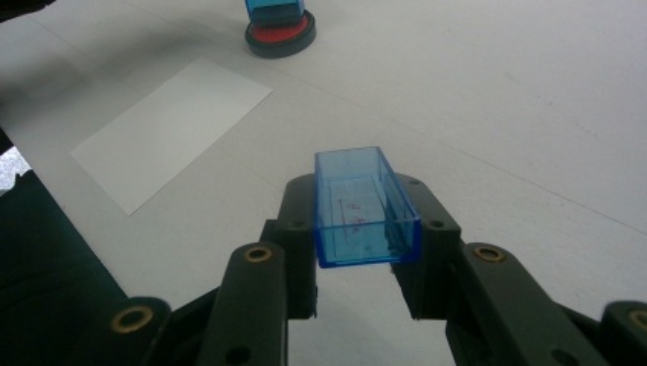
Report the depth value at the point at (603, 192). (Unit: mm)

184mm

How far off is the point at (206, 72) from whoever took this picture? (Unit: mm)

313mm

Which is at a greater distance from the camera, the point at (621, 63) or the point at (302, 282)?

The point at (621, 63)

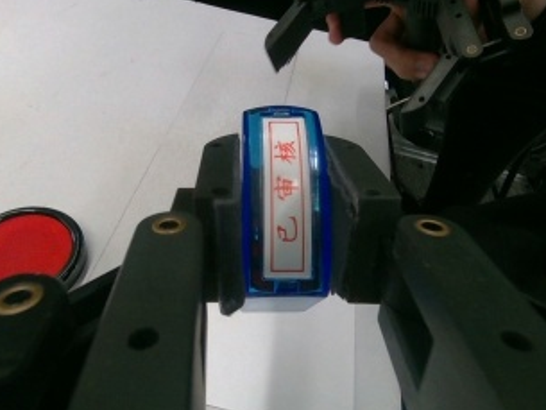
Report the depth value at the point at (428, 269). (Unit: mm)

67mm

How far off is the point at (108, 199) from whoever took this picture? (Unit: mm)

276mm

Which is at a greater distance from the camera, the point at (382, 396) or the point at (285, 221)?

The point at (382, 396)

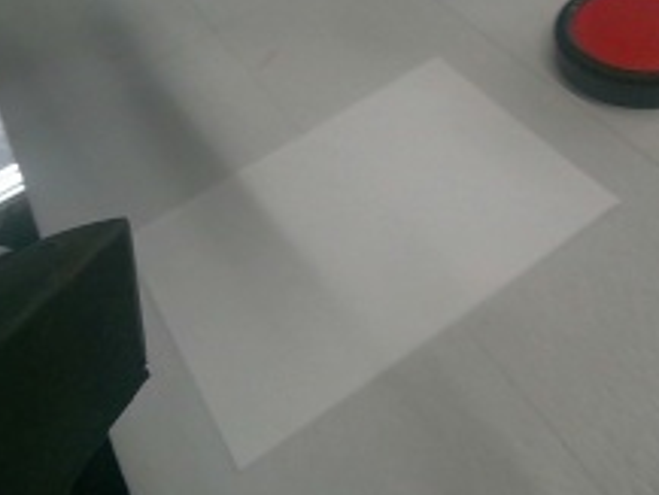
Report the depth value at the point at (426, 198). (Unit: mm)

235mm

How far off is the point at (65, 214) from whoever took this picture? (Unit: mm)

274mm

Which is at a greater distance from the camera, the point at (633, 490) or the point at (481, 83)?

The point at (481, 83)

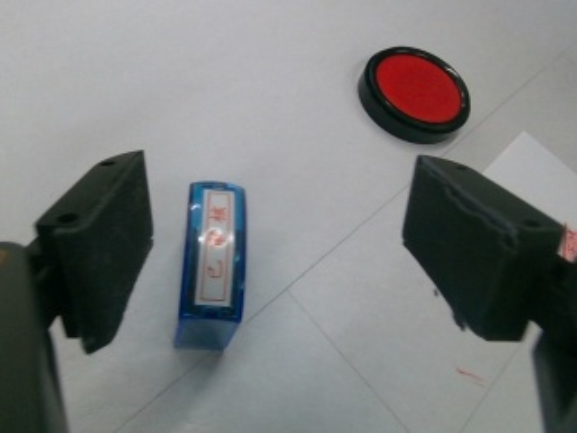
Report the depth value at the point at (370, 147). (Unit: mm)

230mm

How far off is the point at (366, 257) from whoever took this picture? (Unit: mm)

196mm

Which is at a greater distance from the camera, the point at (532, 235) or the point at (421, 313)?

The point at (421, 313)

